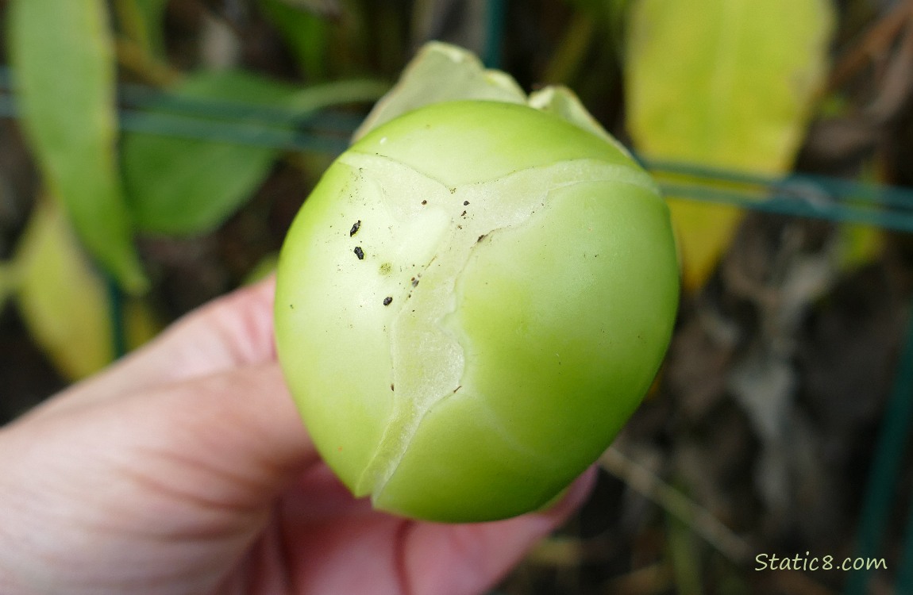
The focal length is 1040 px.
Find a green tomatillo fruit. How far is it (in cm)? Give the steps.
Position in the image: (473, 309)
Opposite edges: (375, 502), (572, 126)
Size in pixels = √((572 − 375)² + (502 − 126)²) = 424 px
Actual size ≈ 5.0 cm
Depth = focal length × actual size / size in pixels = 1040 × 5.0 / 424 = 12.3 cm
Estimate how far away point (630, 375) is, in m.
0.125
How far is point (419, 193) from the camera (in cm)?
12.2
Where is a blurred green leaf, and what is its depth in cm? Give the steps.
Position in the image: (214, 164)
Opposite edges: (132, 206), (375, 82)
Size in pixels = √((375 − 132)² + (206 − 82)²) = 273 px
Actual size ≈ 5.6 cm
Depth = focal length × actual size / size in pixels = 1040 × 5.6 / 273 = 21.3 cm
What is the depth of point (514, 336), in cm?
11.8
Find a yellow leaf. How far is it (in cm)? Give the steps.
Position in the image: (69, 297)
Opposite edges: (29, 223), (104, 365)
Size in pixels = √((104 − 29)² + (365 − 223)²) = 161 px
Actual size ≈ 3.6 cm
Depth = focal length × actual size / size in pixels = 1040 × 3.6 / 161 = 23.3 cm
